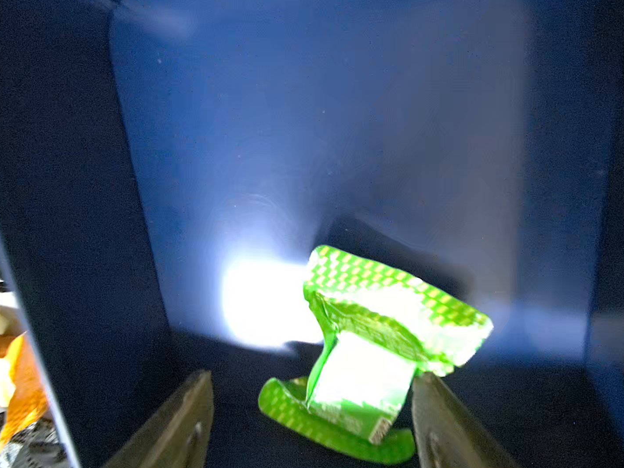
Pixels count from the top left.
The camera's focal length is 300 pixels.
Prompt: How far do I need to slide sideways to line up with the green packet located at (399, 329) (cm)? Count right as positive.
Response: +3.8

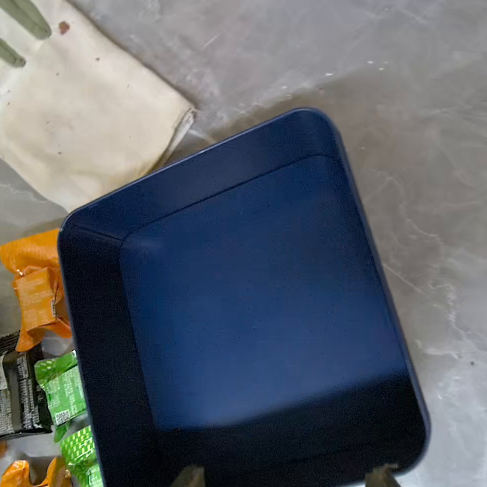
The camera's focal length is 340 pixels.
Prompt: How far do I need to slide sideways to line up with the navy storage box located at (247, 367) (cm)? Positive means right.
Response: -2.1

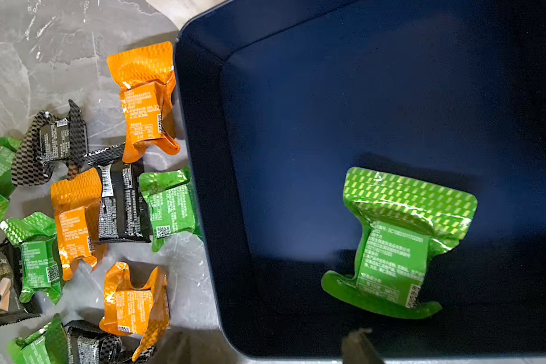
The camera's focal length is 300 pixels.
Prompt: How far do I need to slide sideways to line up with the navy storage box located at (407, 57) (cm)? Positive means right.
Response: +9.2

